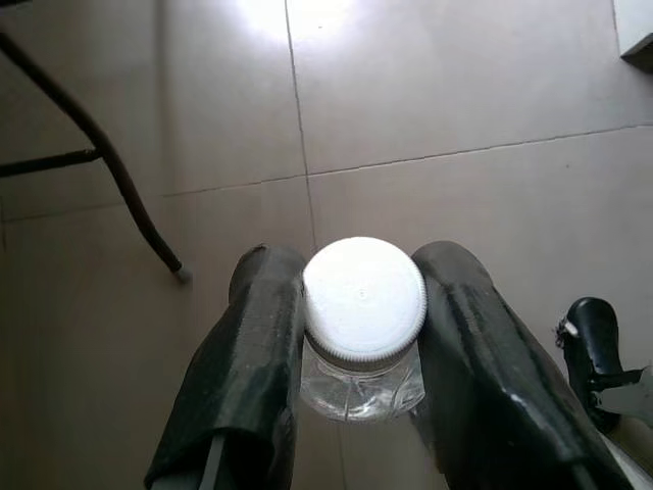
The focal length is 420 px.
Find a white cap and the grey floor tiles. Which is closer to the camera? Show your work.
White cap: pixel (365, 302), depth ≈ 8.5 cm
Grey floor tiles: pixel (429, 92), depth ≈ 67.6 cm
Comparison: 8.5 < 67.6
Answer: white cap
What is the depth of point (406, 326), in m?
0.082
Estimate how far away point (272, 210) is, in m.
0.710
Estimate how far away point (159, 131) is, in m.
0.733
